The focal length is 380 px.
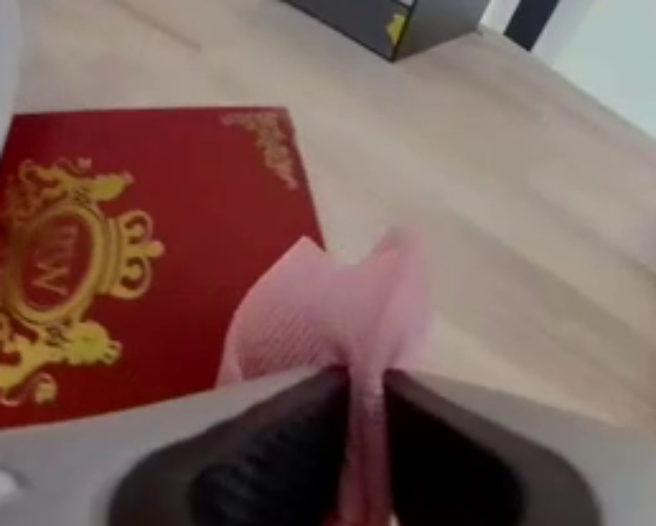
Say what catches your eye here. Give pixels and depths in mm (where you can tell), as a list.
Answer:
- book (6, 270)
- pink cloth (326, 308): 126 mm

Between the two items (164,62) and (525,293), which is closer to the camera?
(525,293)

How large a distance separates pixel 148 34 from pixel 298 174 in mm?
255

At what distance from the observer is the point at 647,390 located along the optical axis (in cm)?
20.2

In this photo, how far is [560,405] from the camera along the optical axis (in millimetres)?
189

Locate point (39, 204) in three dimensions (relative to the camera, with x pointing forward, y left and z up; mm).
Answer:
(141, 120, 19)

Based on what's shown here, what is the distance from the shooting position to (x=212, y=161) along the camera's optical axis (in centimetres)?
17.0

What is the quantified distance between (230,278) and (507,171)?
252 mm

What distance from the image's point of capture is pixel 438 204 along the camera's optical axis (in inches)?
9.97

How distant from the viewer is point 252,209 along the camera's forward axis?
0.526 ft

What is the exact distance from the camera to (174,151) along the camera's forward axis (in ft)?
0.553

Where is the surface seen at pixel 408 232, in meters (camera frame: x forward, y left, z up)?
(0.234, -0.049, 0.018)

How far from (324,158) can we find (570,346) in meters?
0.200

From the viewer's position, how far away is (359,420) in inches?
4.31

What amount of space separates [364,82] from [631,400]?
32.3cm

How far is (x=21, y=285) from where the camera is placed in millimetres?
124

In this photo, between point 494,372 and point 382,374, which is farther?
point 494,372

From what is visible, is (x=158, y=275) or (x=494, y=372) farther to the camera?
(x=494, y=372)
